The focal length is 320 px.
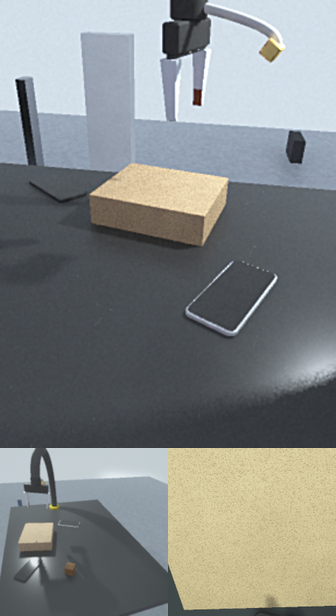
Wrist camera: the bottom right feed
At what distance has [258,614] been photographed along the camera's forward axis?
17.56 inches

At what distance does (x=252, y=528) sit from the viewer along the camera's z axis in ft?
0.97

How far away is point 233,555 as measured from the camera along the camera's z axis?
12.49 inches

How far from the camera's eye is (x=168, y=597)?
0.45 meters

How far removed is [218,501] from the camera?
28.2cm

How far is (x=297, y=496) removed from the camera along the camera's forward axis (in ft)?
0.89
